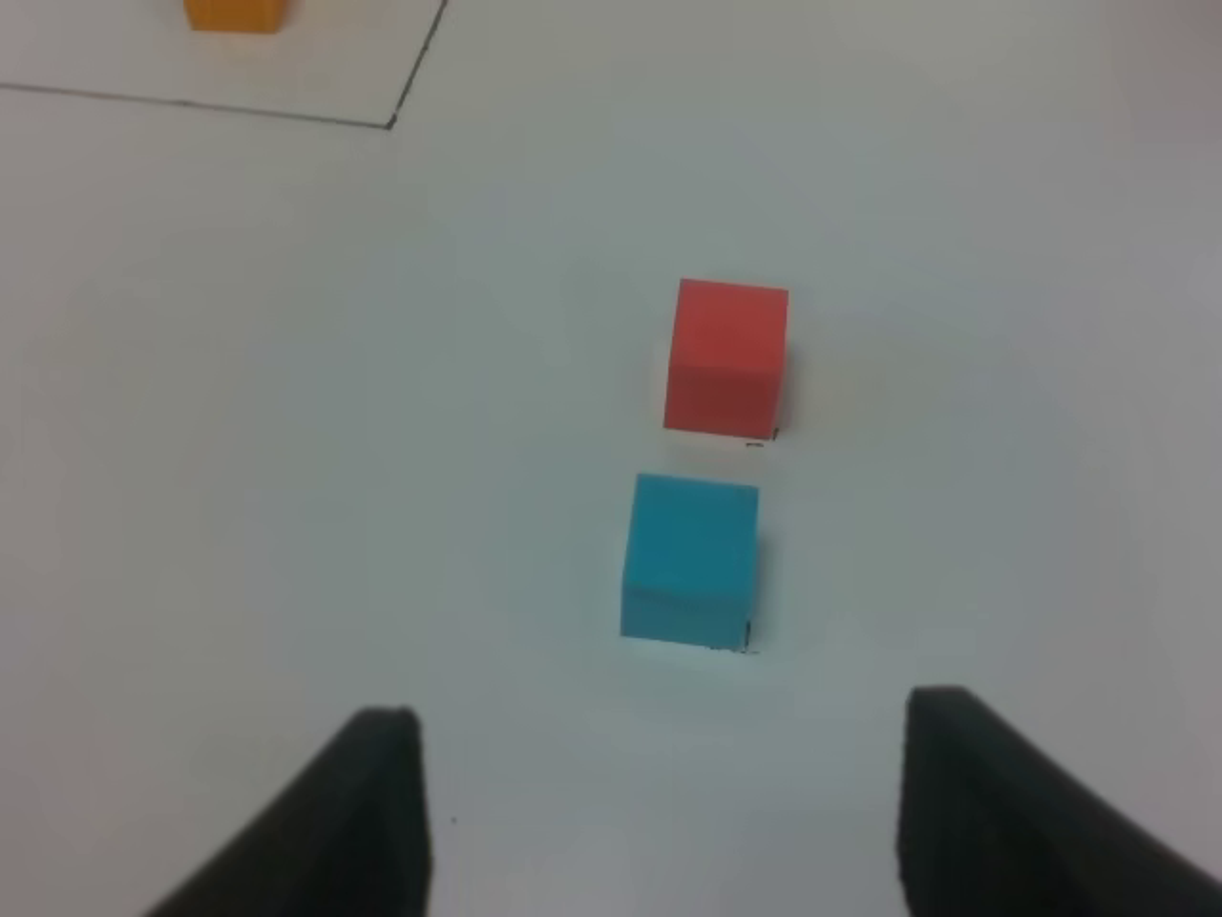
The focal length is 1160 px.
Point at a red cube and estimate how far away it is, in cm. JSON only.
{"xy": [726, 352], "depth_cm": 41.1}
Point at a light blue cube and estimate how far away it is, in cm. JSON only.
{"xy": [688, 554], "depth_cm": 36.9}
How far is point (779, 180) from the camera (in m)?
0.524
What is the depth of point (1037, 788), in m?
0.113
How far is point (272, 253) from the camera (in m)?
0.489
